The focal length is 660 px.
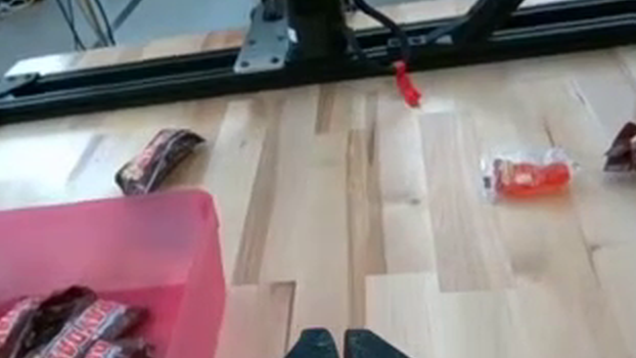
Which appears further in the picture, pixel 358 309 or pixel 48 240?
pixel 48 240

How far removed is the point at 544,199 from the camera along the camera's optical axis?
0.451 meters

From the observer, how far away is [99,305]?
0.393m

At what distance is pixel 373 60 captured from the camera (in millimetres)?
644

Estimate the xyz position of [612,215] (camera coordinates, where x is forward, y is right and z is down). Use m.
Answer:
(0.426, 0.185, 0.024)

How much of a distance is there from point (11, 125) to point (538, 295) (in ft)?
1.838

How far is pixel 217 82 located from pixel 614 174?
0.373 m

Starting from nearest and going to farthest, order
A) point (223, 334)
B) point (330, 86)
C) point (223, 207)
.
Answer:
point (223, 334), point (223, 207), point (330, 86)

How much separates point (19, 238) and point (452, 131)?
0.335 m

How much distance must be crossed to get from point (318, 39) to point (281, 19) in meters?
0.114

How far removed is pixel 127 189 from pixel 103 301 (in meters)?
0.141

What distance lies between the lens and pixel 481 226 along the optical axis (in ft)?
1.435

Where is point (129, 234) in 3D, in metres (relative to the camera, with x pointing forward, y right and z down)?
(0.415, -0.120, 0.035)

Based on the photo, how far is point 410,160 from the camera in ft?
1.691

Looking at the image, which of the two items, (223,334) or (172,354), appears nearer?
(172,354)

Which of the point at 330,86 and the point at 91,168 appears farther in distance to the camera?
the point at 330,86

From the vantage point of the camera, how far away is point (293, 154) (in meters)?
0.551

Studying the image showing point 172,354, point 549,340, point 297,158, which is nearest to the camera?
point 172,354

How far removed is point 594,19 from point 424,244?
33.4cm

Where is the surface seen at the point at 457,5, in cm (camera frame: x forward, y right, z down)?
(73.7, 14.7, -18.4)

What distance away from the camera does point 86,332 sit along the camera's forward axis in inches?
14.72

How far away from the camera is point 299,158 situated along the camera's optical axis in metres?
0.543

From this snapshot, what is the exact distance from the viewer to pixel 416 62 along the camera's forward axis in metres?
0.640
